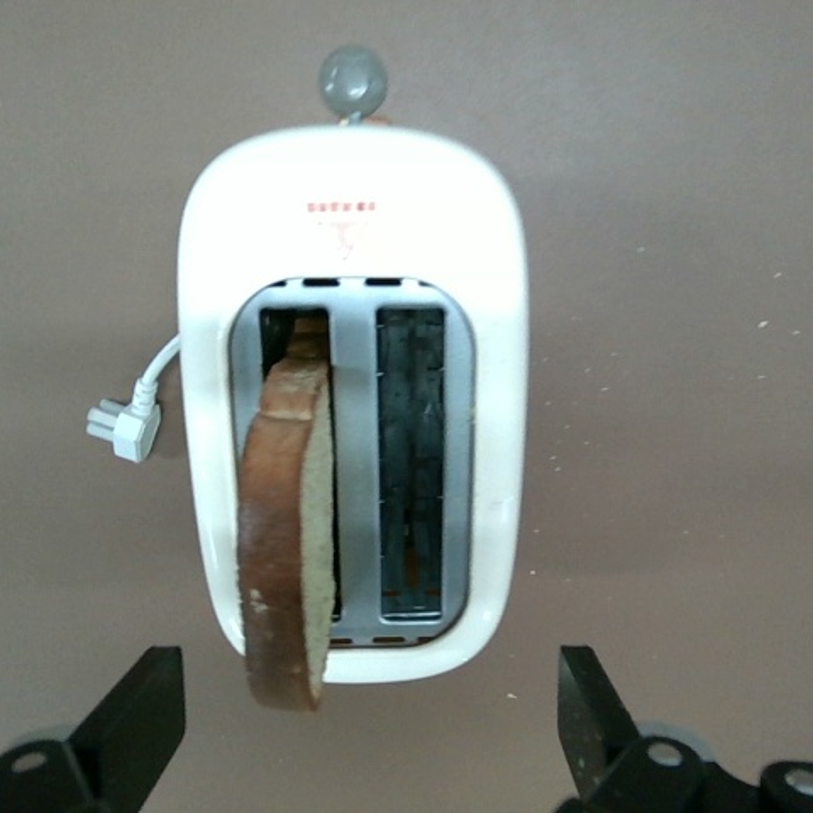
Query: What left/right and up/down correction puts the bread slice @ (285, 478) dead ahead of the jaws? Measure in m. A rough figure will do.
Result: 0.03 meters to the left and 0.04 meters up
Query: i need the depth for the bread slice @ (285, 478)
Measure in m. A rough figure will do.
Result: 0.18 meters
